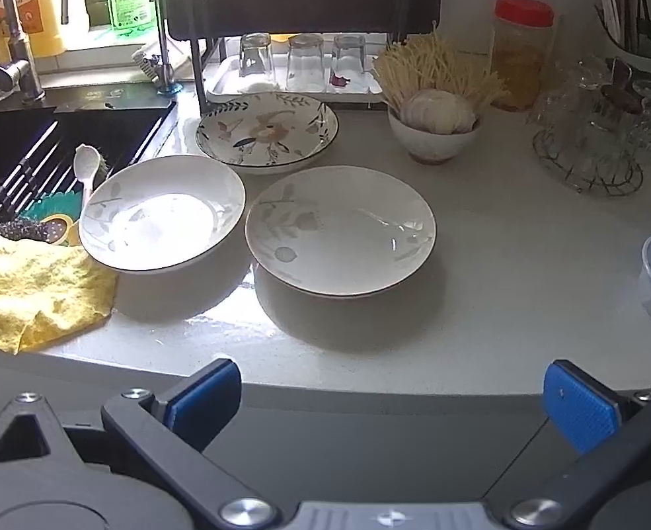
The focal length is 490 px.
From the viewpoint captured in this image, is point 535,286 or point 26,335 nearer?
point 26,335

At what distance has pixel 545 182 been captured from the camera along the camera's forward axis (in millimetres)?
588

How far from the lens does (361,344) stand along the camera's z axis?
43.0 cm

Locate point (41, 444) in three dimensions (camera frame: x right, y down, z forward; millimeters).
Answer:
(-59, 36, 85)

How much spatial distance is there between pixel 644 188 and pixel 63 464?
72.4 cm

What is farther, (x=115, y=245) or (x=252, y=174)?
(x=252, y=174)

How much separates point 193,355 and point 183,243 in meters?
0.139

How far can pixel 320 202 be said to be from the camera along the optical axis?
53.5 cm

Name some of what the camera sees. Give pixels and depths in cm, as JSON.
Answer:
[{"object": "flower-pattern plate", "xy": [268, 132], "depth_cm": 64.8}, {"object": "white leaf-print plate", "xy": [340, 229], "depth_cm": 51.6}, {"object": "shiny white plate", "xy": [162, 214], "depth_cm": 54.5}]

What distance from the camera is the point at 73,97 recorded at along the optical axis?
30.34 inches

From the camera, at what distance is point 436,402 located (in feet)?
1.325

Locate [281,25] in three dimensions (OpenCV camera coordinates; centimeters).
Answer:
(-7.3, -34.9, 66.9)

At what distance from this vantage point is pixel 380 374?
0.409 metres

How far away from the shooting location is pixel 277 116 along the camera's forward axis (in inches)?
26.52

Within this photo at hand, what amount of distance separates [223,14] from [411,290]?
0.505 m

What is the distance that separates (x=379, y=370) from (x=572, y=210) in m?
0.333

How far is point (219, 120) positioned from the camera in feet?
2.139

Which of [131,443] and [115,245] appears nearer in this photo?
[131,443]
